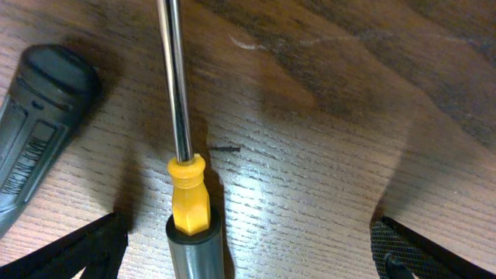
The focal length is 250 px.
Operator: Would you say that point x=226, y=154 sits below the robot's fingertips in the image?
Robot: no
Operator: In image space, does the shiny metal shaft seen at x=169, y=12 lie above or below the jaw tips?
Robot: above
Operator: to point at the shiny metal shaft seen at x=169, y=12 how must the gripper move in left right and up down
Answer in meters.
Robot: left 0.017 metres, up 0.073 metres
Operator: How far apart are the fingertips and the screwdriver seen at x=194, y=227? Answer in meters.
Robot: 0.026 metres
